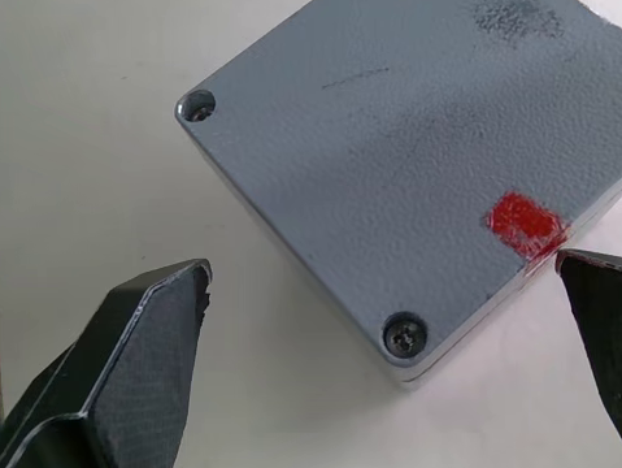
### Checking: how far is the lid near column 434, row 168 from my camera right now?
About 0.092m.

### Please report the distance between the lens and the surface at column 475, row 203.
About 0.087m.

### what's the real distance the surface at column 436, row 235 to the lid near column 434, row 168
About 0.013m.

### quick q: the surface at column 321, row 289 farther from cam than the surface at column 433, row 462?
No.

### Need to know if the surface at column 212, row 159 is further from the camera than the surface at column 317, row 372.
No.

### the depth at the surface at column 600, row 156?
About 0.085m.

